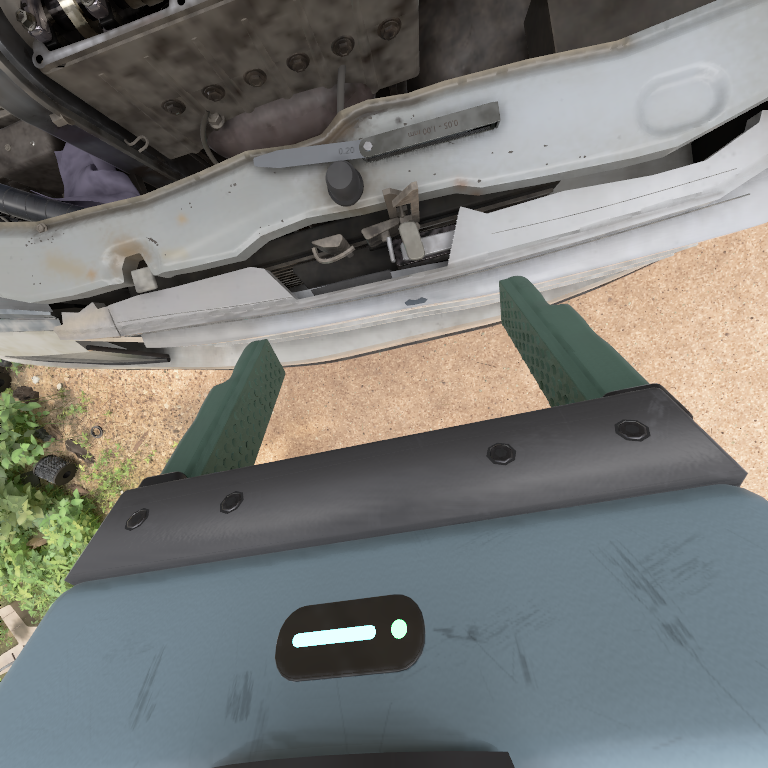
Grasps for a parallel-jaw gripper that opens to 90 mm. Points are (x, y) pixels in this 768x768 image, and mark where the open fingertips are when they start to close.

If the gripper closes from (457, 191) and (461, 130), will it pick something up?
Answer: No

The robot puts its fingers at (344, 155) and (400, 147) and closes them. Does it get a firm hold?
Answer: No

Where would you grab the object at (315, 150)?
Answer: [[370, 125], [376, 176]]

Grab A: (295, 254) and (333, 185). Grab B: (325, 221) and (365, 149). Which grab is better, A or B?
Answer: B

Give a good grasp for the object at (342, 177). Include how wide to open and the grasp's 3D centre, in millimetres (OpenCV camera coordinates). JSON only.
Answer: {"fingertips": [[320, 202], [370, 168]], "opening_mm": 46, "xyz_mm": [-30, -155, 272]}

